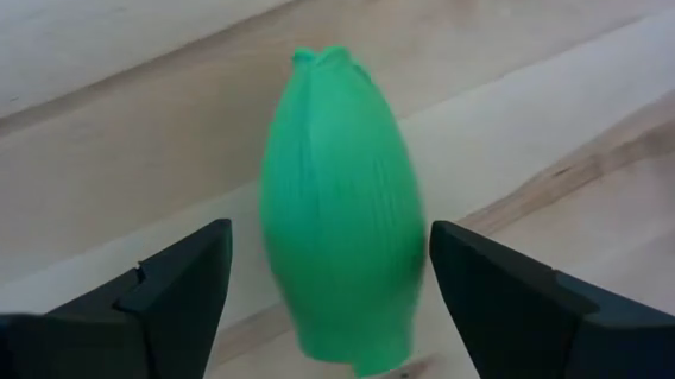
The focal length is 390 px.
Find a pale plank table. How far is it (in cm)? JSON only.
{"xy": [56, 106], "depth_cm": 13.3}
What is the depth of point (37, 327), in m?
0.037
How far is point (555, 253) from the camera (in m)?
0.172
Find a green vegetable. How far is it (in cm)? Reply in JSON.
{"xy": [344, 261], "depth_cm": 11.1}
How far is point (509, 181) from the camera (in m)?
0.167
